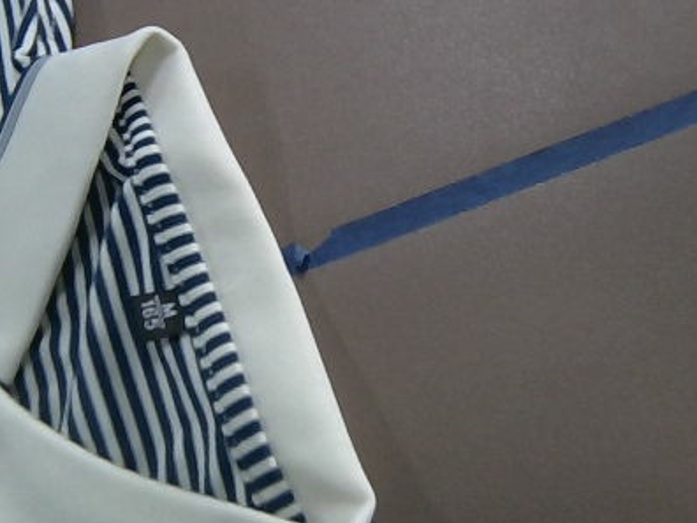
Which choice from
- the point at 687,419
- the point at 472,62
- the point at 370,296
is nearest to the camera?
the point at 687,419

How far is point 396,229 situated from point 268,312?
0.148 feet

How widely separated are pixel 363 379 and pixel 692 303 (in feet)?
0.30

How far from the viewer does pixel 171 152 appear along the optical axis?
0.24 m

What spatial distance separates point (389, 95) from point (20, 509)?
158mm

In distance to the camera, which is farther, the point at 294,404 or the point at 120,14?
the point at 120,14

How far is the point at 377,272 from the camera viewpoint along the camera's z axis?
0.24 meters

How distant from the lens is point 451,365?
224 millimetres

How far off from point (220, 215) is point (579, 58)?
120 millimetres

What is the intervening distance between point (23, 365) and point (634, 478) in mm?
173

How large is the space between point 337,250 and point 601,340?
7.9cm

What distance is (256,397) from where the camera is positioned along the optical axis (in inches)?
8.55

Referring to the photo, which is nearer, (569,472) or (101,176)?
(569,472)

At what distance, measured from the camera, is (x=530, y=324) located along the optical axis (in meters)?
0.22

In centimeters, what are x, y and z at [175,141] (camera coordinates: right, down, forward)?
(-5.2, -3.6, 24.5)

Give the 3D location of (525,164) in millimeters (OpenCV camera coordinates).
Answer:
(53, -29, 240)

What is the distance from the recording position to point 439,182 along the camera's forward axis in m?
0.24

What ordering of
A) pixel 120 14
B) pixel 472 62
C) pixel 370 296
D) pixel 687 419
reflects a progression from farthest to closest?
1. pixel 120 14
2. pixel 472 62
3. pixel 370 296
4. pixel 687 419

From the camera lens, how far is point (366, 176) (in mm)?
247

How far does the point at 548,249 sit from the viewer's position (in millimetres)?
230

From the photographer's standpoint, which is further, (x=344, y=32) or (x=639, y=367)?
(x=344, y=32)

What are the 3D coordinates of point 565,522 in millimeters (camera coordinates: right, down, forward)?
(55, 65, 206)

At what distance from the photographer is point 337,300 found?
0.24 m
